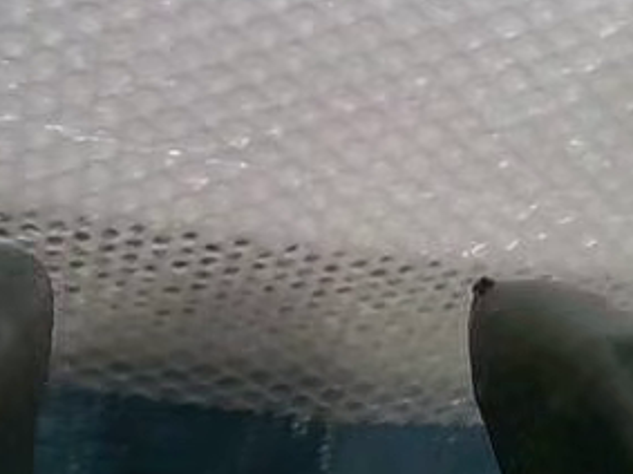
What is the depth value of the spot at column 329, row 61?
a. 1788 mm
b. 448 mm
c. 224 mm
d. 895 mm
c
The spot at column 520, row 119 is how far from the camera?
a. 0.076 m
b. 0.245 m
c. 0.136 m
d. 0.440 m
b
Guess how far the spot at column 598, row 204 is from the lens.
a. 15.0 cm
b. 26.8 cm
b
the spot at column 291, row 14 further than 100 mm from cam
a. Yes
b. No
a
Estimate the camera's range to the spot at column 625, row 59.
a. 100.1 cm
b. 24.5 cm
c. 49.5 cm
b
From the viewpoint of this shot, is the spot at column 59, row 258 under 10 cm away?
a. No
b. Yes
a
